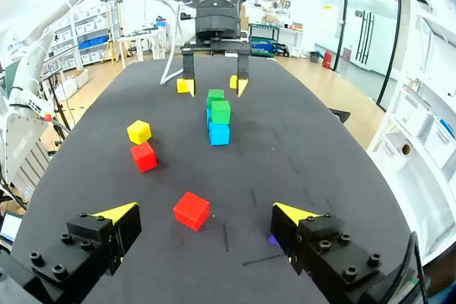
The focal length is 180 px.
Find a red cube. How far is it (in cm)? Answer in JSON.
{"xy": [144, 156], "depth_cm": 25.2}
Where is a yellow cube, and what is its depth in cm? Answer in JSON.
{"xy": [140, 130], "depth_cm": 29.9}
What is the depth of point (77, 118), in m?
1.815
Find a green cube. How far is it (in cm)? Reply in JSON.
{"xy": [221, 109], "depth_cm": 29.5}
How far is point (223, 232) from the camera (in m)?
0.199
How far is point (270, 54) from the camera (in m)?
3.735
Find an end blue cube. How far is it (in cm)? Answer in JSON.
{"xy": [219, 131], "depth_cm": 30.3}
